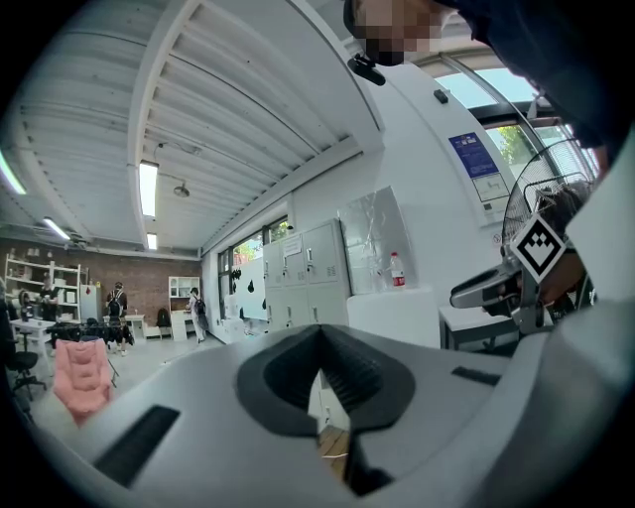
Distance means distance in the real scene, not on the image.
est. distance the spot at pixel column 222, row 200 to the spot at pixel column 245, row 291: 1.94 m
est. distance the spot at pixel column 377, row 259 to the spot at pixel column 334, row 114: 1.42 m
est. distance the spot at pixel column 265, row 133 to the spot at pixel column 246, row 255: 2.61 m
